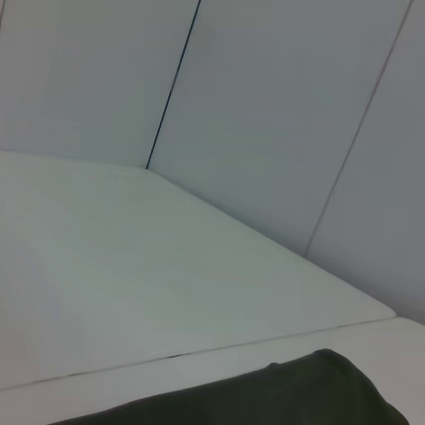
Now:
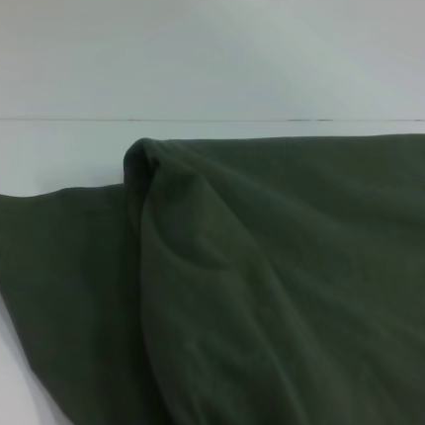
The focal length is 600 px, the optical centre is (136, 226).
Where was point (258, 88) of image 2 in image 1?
[3, 342]
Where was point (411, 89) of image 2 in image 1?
[173, 316]
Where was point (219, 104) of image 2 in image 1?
out of view
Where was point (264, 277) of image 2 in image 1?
out of view
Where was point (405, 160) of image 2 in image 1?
[153, 423]
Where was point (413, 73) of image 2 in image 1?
[176, 295]
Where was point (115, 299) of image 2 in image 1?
out of view
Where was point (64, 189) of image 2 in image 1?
out of view
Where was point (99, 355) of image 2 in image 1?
out of view
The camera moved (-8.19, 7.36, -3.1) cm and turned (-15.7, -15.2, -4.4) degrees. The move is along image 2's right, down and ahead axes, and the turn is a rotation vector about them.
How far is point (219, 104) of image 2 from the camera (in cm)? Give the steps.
Match in image 1: out of view, so can't triangulate
Estimated depth ≈ 47.8 cm
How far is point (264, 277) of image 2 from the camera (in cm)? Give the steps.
Match in image 1: out of view, so can't triangulate
Estimated depth ≈ 30.5 cm
